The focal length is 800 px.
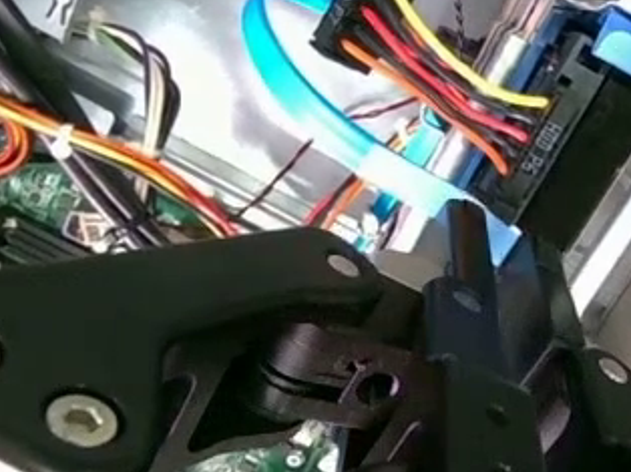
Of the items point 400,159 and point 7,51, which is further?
point 7,51

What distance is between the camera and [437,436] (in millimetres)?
85

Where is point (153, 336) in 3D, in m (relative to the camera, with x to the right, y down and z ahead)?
(-0.016, 0.011, 0.085)

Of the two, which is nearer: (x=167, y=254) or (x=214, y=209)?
(x=167, y=254)

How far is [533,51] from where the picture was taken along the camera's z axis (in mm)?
165

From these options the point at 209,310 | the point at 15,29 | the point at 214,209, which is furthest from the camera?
the point at 214,209

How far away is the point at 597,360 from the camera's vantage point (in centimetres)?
12.0

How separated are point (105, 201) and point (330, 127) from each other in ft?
0.39

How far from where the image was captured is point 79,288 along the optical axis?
8.7cm

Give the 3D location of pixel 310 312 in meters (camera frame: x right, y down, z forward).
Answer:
(0.000, 0.010, 0.104)

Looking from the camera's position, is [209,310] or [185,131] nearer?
[209,310]

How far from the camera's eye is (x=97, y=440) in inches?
2.76

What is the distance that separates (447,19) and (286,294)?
23.1 cm

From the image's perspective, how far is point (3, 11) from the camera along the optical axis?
221 millimetres

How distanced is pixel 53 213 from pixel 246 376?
0.25 metres

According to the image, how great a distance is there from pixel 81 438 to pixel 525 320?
0.277 feet

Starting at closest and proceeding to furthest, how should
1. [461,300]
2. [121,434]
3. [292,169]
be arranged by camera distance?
[121,434] → [461,300] → [292,169]

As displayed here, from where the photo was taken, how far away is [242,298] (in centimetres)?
9.7

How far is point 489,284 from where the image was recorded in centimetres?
12.5

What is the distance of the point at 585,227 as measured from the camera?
166mm

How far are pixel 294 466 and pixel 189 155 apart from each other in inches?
5.60

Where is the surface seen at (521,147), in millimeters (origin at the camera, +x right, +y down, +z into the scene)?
(42, -18, 159)

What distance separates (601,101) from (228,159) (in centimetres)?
20.3
